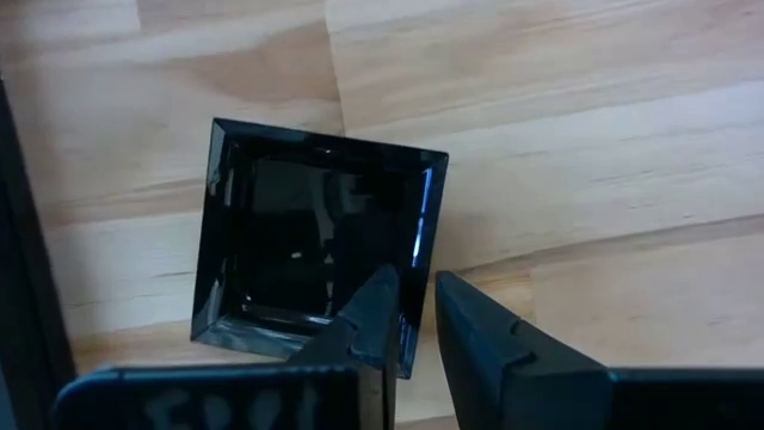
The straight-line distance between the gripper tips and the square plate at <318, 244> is 0.033 m.
